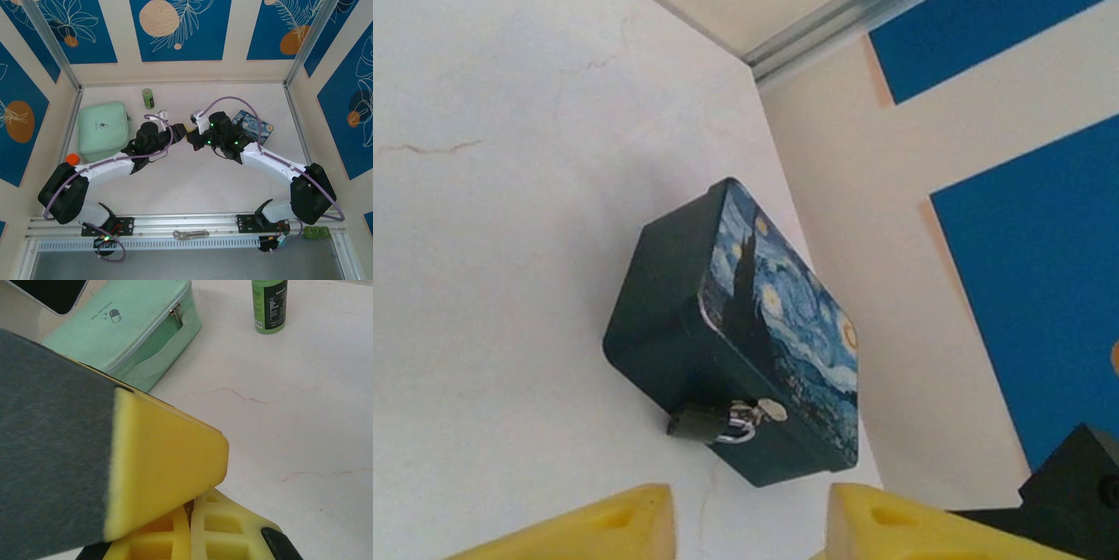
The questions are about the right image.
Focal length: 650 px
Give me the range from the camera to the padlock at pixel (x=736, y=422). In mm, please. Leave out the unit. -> 382
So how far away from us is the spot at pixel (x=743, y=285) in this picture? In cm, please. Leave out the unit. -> 38.1
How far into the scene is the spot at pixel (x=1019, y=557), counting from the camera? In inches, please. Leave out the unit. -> 2.7
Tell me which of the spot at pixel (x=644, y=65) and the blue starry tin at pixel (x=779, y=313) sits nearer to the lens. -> blue starry tin at pixel (x=779, y=313)
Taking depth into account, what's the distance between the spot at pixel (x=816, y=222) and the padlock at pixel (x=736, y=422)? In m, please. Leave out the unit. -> 0.424
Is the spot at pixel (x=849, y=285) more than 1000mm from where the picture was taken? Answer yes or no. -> No.
